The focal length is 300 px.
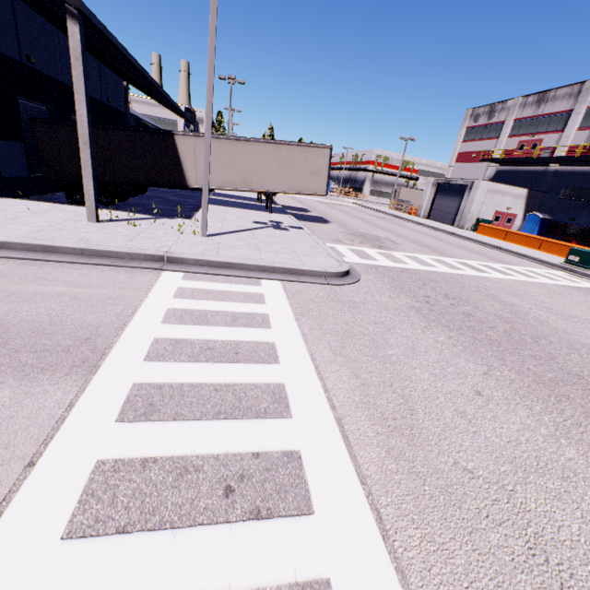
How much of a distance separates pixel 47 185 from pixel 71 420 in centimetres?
1933

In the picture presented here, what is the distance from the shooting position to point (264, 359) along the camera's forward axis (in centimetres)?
444

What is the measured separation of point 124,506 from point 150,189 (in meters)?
30.3

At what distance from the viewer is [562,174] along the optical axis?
2934 centimetres

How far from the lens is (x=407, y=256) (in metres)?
13.8

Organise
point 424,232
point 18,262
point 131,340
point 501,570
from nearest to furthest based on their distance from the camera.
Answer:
point 501,570 → point 131,340 → point 18,262 → point 424,232

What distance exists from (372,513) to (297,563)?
796mm

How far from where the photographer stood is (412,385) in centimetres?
444

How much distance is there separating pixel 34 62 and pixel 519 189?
3896cm

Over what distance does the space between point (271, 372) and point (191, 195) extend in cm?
2510

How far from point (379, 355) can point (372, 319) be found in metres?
1.49

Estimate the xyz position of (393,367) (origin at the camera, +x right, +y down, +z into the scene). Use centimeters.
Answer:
(160, 118, 482)

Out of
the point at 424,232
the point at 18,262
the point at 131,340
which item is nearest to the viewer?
the point at 131,340

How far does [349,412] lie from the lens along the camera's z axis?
12.1 feet

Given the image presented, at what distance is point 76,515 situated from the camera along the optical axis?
7.30 feet

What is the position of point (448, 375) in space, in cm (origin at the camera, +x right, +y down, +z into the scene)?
(253, 133, 486)

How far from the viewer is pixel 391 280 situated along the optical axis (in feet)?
31.4

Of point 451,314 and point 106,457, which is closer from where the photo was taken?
point 106,457

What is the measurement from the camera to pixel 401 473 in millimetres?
3012

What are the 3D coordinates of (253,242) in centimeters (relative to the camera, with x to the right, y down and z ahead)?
(-142, -181, 1024)

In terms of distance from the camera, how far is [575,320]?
28.8ft

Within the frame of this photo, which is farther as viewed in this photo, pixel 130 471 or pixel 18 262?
pixel 18 262

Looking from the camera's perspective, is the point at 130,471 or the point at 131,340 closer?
the point at 130,471
